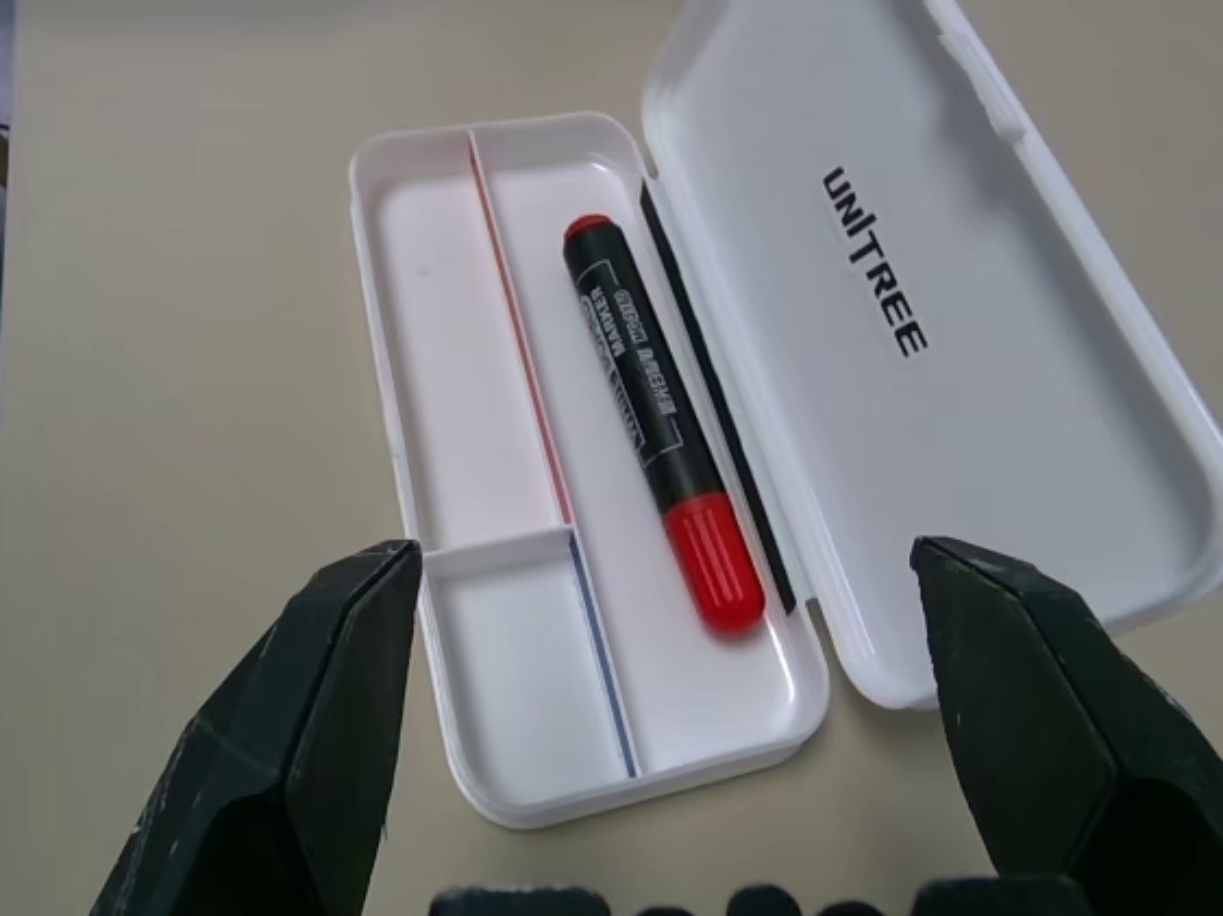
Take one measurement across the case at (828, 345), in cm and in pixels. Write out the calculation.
True size ≈ 15.7 cm
Opposite edges: (403, 512), (1102, 239)
Size in pixels = √((1102 - 403)² + (512 - 239)²) = 750 px
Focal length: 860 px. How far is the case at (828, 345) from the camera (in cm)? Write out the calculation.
Distance from the camera = focal length · true size / size in pixels = 860 · 15.7 / 750 = 18.0 cm
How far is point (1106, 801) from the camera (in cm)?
7.8
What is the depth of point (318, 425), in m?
0.226
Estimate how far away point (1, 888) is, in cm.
17.4
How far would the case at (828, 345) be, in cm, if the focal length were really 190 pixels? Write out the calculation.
Distance from the camera = focal length · true size / size in pixels = 190 · 15.7 / 750 = 4.0 cm
